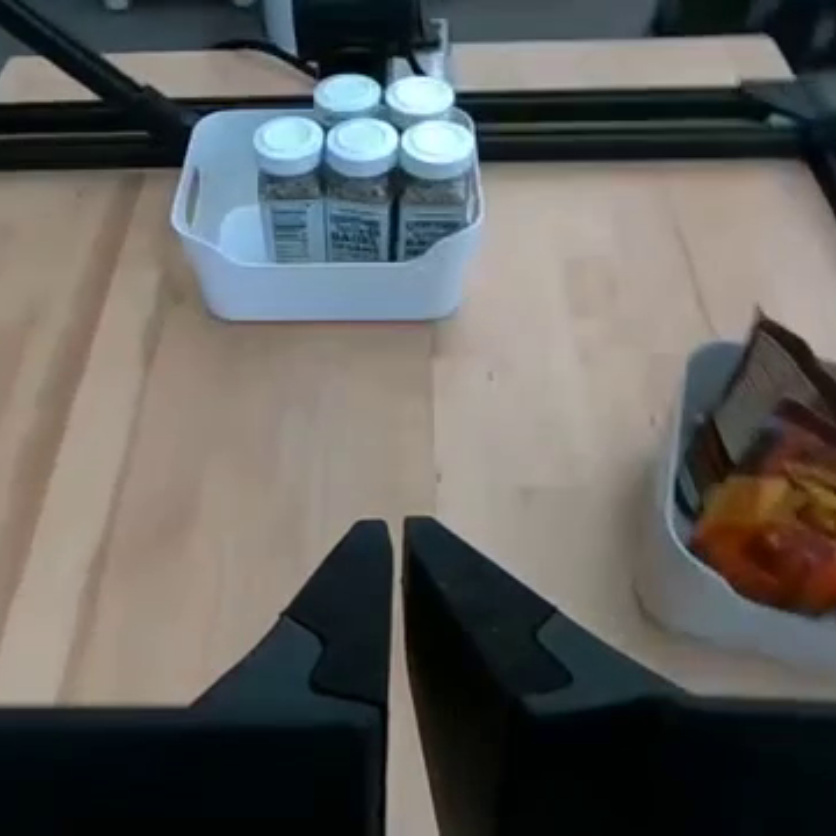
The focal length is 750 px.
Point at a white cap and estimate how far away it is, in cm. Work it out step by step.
Location: (291, 135)
Edges: (254, 146), (321, 146)
Size in pixels = 321 - 254 = 67 px
Real size ≈ 4.2 cm
Distance from the camera = focal length * real size / size in pixels = 750 * 4.2 / 67 = 47.0 cm
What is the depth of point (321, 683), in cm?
6.1
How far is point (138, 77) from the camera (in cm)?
72.1
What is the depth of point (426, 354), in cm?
50.0
